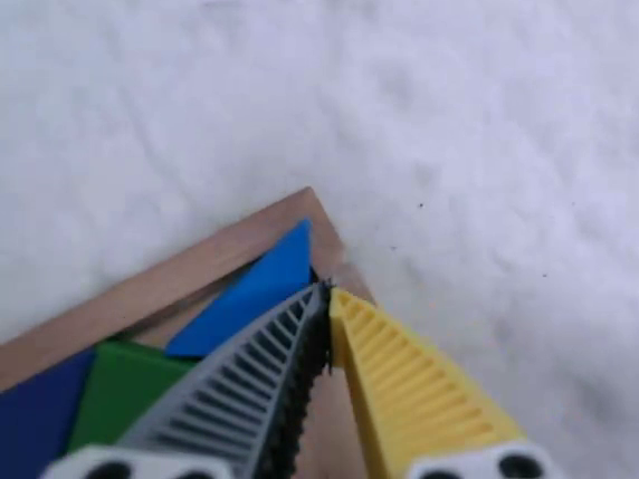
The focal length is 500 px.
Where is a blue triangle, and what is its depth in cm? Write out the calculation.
Pixel: (279, 275)
Edges: (191, 355), (309, 248)
Size in the image = √((309 - 191)² + (355 - 248)²) = 159 px
Physical size ≈ 3.7 cm
Distance from the camera = focal length × physical size / size in the image = 500 × 3.7 / 159 = 11.6 cm
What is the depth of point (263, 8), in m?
0.139
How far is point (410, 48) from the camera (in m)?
0.143
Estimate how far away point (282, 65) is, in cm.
13.8
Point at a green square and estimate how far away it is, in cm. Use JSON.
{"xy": [130, 375], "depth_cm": 11.6}
